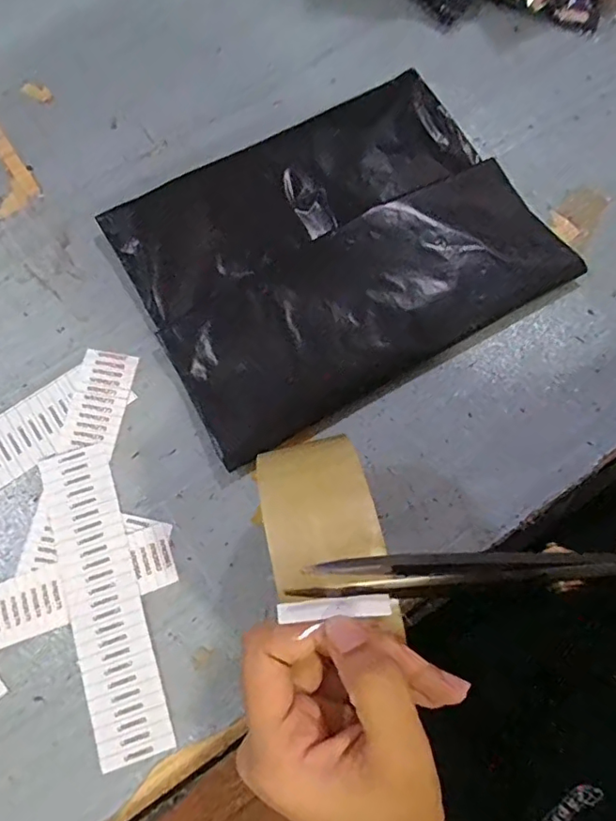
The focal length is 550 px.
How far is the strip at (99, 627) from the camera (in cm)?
33.8
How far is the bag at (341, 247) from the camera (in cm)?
38.9
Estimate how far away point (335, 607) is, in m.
0.201
